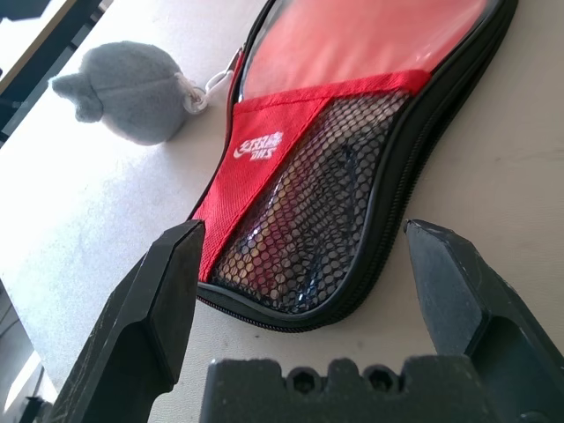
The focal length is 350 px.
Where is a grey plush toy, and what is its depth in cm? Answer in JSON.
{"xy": [141, 92], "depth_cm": 27.0}
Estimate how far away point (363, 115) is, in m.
0.175
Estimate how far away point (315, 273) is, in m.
0.155
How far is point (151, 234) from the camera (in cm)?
27.8
